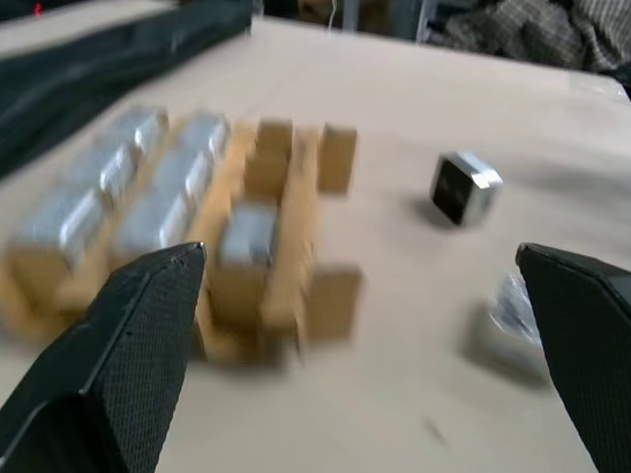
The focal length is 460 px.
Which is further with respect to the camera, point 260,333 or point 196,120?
point 196,120

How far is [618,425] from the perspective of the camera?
6.9 centimetres

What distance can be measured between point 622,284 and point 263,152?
26.3 cm

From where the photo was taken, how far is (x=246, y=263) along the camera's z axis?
0.20 metres

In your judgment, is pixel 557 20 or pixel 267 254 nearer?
pixel 267 254

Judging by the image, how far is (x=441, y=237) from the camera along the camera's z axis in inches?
11.72

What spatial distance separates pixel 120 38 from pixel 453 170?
1.208 feet

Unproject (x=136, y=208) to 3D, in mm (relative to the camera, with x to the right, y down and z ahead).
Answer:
(-87, -14, 220)

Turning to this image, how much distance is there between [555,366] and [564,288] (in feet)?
0.05

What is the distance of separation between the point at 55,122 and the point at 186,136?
0.445 feet

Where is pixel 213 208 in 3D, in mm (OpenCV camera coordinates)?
(-54, -15, 243)

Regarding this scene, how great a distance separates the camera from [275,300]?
19.5 centimetres

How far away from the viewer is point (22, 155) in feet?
1.01

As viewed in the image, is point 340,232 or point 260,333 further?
point 340,232

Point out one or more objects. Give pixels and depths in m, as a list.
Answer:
- tray (336,157): 0.315 m
- checked shirt (549,6): 0.814 m

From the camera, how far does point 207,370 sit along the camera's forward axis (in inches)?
8.13

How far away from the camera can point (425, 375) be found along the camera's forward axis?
0.21m

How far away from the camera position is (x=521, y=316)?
0.21 metres
